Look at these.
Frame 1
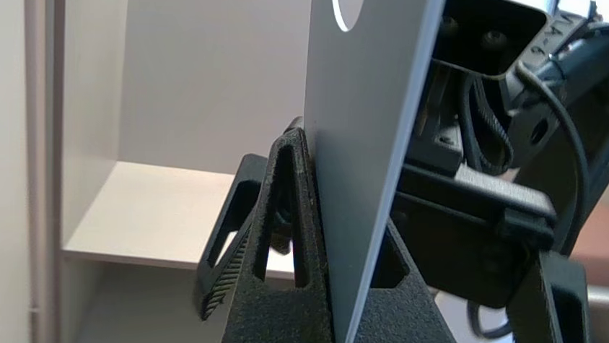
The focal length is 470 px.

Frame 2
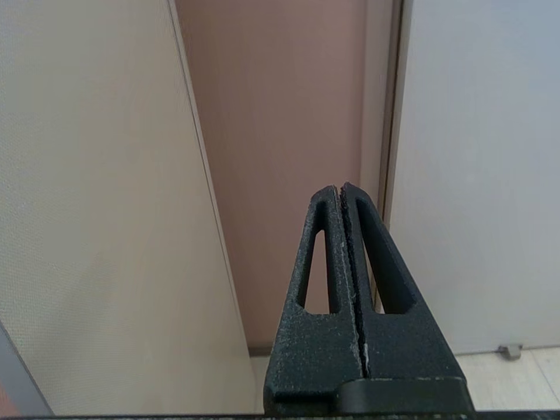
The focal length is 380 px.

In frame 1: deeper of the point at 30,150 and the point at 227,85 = point at 227,85
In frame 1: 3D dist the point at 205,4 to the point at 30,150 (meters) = 0.7
